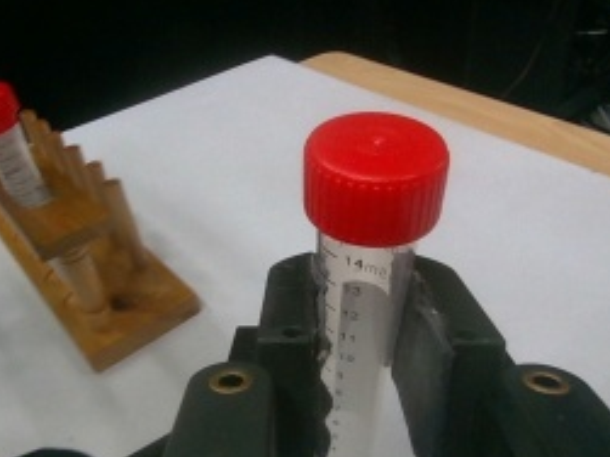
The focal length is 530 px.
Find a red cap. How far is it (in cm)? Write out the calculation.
Location: (375, 161)
Edge pixels: (305, 179), (445, 179)
Span in the image = 445 - 305 = 140 px
Actual span ≈ 1.7 cm
Distance from the camera = focal length × actual span / span in the image = 530 × 1.7 / 140 = 6.4 cm
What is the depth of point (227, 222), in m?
0.376
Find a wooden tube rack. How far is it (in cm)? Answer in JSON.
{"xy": [117, 300], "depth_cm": 30.1}
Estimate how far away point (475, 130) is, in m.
0.445
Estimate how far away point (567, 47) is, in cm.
142.9
